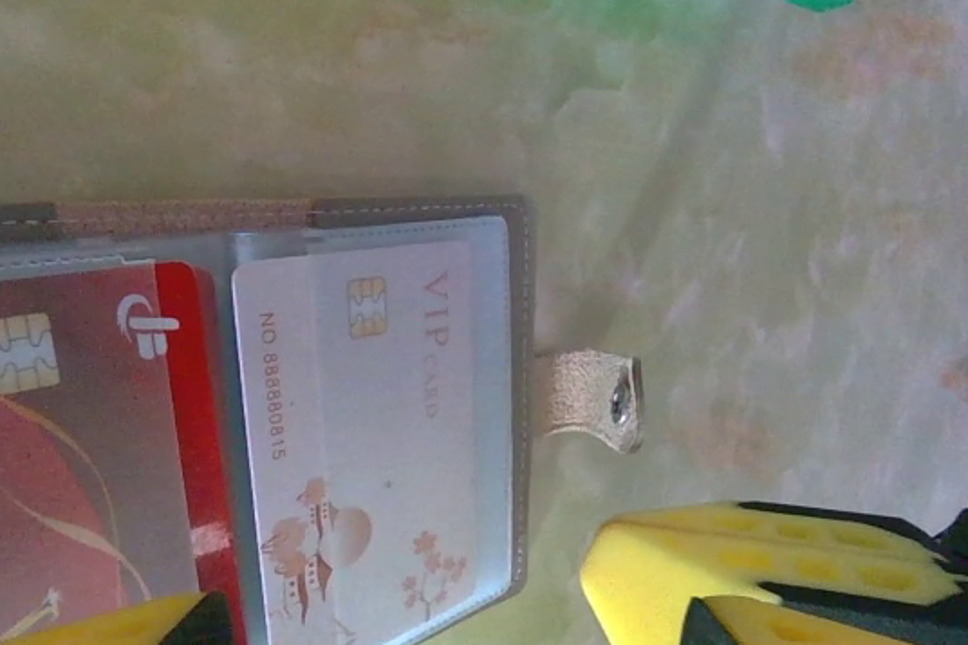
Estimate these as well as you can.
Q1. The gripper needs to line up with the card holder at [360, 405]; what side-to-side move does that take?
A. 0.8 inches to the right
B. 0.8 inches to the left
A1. B. 0.8 inches to the left

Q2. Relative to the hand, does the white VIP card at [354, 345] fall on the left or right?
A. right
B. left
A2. B. left

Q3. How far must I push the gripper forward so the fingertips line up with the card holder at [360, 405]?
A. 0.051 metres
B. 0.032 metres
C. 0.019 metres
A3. A. 0.051 metres

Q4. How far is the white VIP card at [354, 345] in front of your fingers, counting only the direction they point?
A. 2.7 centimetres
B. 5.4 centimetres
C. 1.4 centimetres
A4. B. 5.4 centimetres

